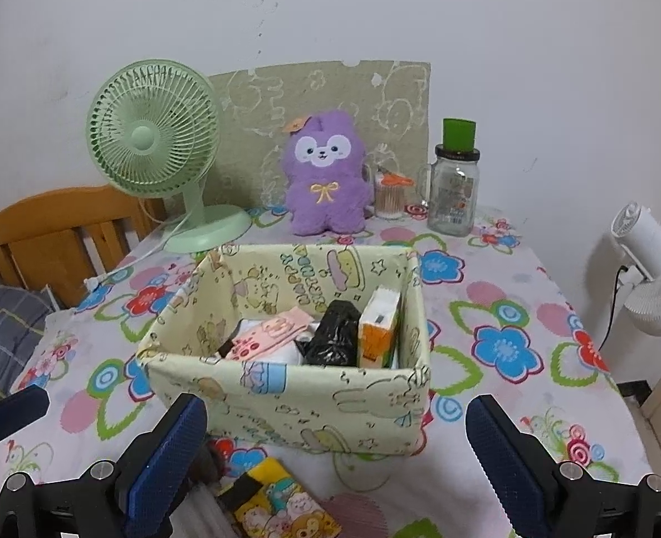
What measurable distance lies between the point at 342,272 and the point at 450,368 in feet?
0.451

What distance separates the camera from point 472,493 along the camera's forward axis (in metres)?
0.194

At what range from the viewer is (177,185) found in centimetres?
48.0

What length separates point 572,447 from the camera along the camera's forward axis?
8.11 inches

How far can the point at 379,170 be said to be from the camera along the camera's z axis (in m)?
0.627

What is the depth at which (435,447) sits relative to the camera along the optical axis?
0.232m

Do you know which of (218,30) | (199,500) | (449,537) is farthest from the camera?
(218,30)

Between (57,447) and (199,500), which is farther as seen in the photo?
(57,447)

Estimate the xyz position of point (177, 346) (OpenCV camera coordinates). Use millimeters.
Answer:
(-120, 58, 245)

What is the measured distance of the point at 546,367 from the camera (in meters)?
0.287

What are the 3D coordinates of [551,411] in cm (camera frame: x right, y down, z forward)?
(20.0, 12.3, 24.3)

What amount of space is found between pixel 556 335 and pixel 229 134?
0.635m

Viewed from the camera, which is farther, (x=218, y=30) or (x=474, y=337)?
(x=218, y=30)

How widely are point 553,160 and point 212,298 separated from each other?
0.671 metres

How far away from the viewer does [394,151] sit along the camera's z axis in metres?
0.611

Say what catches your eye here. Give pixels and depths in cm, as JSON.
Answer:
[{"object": "green fan", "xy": [155, 139], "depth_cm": 40.4}, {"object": "swab cup", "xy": [391, 198], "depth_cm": 57.8}, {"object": "purple plush", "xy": [327, 173], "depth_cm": 52.7}, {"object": "pink packet", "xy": [266, 340], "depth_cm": 29.3}, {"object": "orange-white tissue pack", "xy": [377, 329], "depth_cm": 24.1}, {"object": "pale yellow fabric box", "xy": [294, 401], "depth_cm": 19.8}]

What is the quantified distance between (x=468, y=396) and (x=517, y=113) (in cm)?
54.4

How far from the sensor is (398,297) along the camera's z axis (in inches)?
10.83
